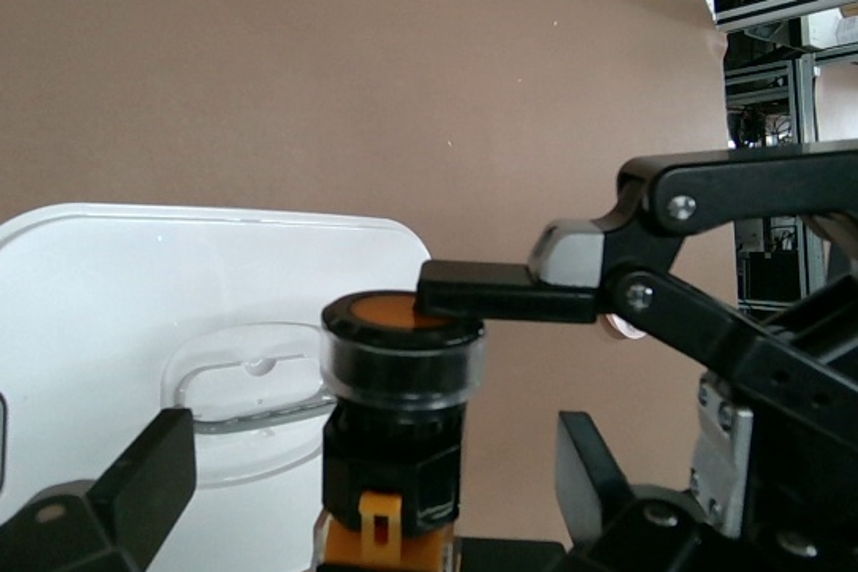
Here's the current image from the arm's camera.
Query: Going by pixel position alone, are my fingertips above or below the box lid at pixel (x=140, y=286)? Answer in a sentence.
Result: The fingertips appear below the box lid at pixel (x=140, y=286) in the image.
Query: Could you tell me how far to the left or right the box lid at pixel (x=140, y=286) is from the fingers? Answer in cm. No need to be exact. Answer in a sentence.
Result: To line the gripper up with the box lid at pixel (x=140, y=286), it needs to move 14cm to the left.
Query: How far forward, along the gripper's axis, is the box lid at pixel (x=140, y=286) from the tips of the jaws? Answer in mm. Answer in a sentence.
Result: The forward distance from the fingertips along the gripper's pointing direction to the box lid at pixel (x=140, y=286) is 175mm.
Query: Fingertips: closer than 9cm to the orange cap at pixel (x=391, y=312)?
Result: yes
